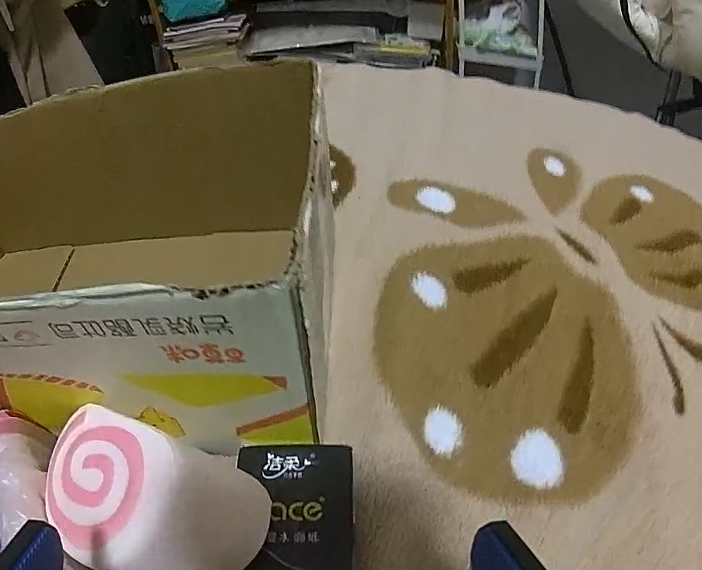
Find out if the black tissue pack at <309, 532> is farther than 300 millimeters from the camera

nope

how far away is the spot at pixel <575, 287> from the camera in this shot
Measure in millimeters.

266 millimeters

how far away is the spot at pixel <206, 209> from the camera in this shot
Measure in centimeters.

27.5 centimeters

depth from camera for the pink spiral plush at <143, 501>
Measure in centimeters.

11.8 centimeters

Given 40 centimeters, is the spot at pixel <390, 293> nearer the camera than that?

yep

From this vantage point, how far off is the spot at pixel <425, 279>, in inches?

10.5 inches

